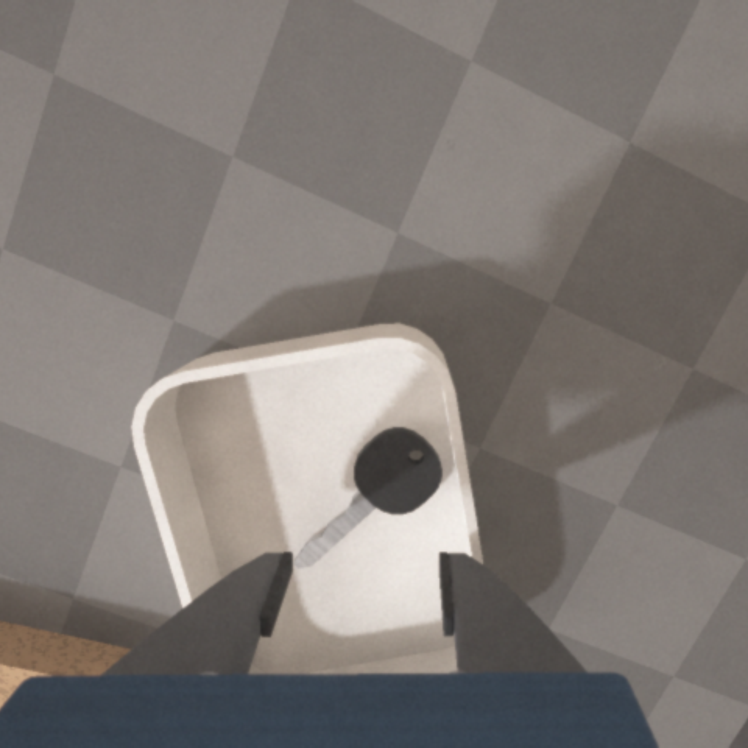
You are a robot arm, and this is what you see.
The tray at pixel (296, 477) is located 0.029m from the end effector's fingertips.
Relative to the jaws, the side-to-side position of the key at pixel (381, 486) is 0.003m right.
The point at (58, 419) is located 0.087m from the end effector's fingertips.
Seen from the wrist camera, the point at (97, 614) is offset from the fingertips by 0.077m left.
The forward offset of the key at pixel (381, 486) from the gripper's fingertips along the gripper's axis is 0.014m.
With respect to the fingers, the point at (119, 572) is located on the left.
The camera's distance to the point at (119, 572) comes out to 0.161m.
